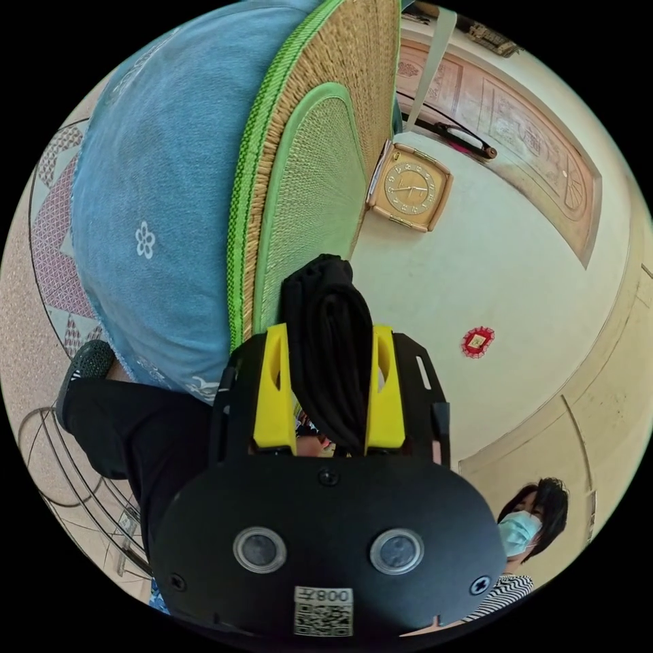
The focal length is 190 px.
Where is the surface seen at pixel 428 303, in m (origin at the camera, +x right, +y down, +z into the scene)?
(0.778, -0.232, 1.367)

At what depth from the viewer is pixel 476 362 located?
154.3 centimetres

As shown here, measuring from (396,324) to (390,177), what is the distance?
1085 millimetres

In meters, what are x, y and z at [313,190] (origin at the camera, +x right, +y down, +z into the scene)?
(-0.019, -0.183, 0.206)

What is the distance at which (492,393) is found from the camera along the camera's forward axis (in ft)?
5.62

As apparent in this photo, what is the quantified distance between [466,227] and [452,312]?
2.186 ft

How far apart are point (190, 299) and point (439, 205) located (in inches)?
53.97

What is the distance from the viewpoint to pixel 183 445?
19.8 cm

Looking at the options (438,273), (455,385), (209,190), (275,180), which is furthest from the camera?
(455,385)

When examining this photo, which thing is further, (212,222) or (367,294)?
(367,294)

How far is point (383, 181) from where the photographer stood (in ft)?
2.89

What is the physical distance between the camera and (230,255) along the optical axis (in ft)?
0.38

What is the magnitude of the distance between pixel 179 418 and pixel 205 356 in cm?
15.6

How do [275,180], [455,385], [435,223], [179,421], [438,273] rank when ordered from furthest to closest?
[455,385]
[438,273]
[435,223]
[179,421]
[275,180]

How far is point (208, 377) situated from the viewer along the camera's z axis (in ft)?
0.67

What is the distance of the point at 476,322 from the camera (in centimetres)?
133.8

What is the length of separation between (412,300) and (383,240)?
508 millimetres

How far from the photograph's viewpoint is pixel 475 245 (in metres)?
1.03

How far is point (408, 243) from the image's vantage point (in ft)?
3.81

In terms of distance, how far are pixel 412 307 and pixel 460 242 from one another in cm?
61.1

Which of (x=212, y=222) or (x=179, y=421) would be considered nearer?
(x=212, y=222)

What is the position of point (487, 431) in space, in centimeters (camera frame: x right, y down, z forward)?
(248.1, 152.6, 212.3)
